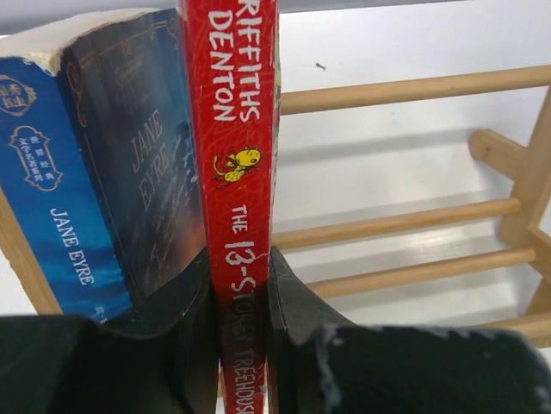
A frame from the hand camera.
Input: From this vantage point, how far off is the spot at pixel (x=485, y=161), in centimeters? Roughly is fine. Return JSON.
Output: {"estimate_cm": 38}
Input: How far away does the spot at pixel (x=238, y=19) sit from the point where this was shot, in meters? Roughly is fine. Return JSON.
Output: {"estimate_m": 0.07}
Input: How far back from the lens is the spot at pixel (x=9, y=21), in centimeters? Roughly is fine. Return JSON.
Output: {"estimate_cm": 37}
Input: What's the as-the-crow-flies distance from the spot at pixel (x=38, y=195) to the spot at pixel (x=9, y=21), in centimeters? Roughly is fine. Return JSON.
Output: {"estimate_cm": 40}
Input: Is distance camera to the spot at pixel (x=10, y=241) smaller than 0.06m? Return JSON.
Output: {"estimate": false}
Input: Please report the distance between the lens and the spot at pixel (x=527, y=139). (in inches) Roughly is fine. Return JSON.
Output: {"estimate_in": 16}
